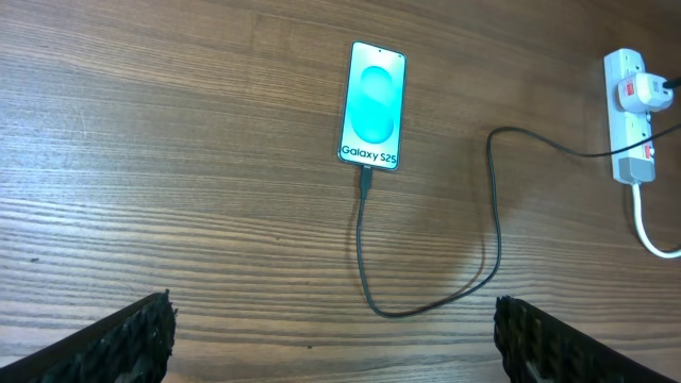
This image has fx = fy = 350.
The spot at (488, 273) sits 41.4 cm from the camera.
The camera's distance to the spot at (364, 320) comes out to 35.9 cm.
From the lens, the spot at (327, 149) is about 37.5 cm away.
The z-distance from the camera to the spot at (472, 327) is 39.7 cm.
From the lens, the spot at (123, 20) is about 33.1 cm away.
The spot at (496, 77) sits 46.5 cm from the camera.
